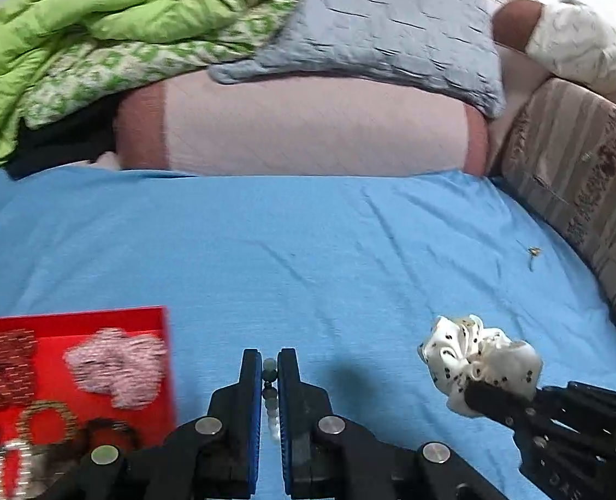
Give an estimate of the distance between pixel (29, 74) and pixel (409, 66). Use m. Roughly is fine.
About 0.73 m.

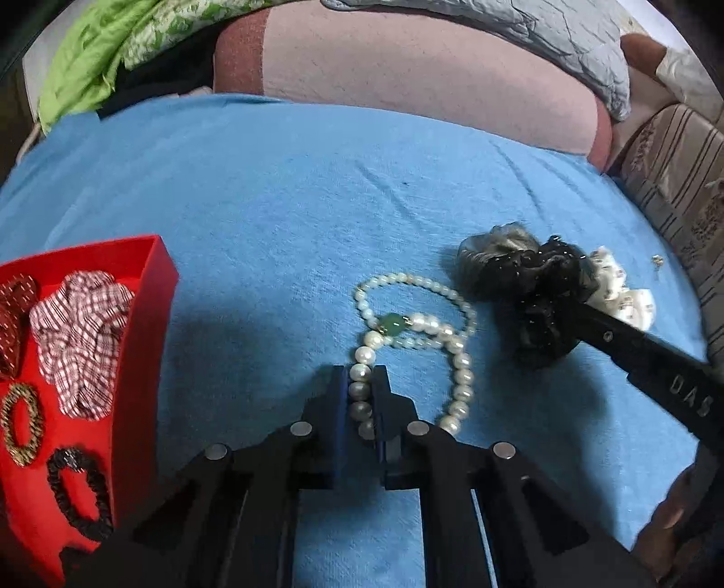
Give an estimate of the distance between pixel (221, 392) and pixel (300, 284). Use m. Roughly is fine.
About 0.07 m.

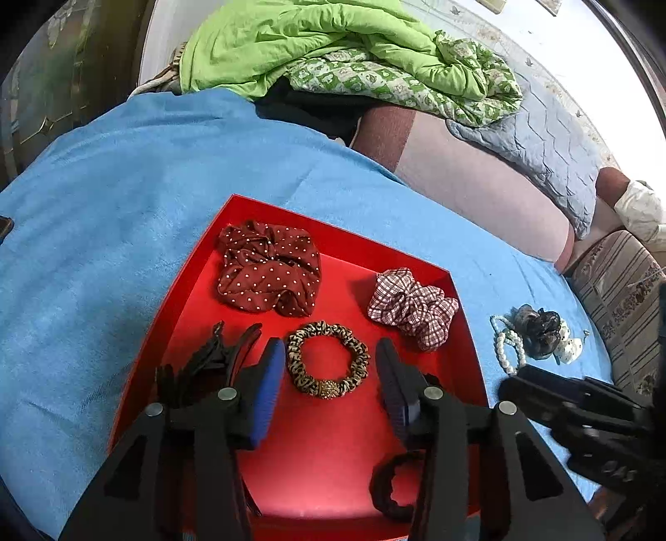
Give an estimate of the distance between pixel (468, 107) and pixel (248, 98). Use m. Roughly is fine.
About 0.49 m.

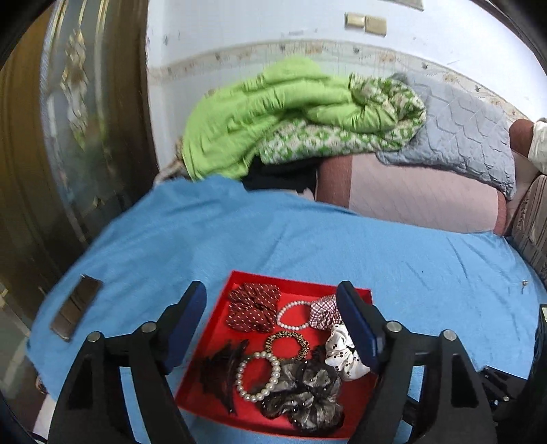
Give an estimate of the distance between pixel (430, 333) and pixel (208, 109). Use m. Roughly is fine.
About 0.88 m.

